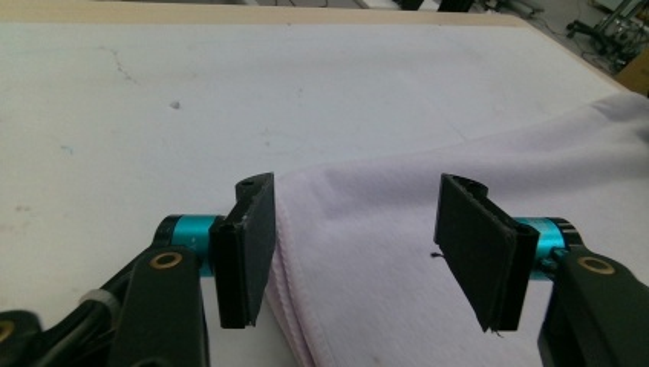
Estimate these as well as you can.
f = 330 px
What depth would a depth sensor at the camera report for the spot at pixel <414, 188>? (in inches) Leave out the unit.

7.5

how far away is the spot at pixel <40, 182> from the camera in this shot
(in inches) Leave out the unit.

5.6

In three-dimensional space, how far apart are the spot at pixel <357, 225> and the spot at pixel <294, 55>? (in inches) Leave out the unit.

6.4

